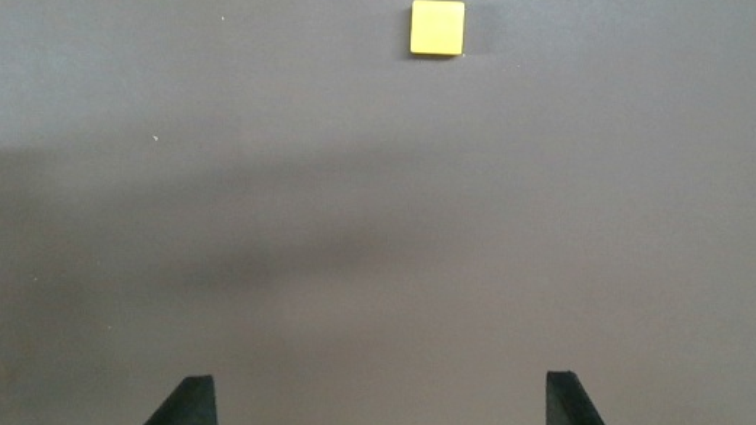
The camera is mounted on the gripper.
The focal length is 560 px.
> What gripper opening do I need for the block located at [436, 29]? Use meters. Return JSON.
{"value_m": 0.053}
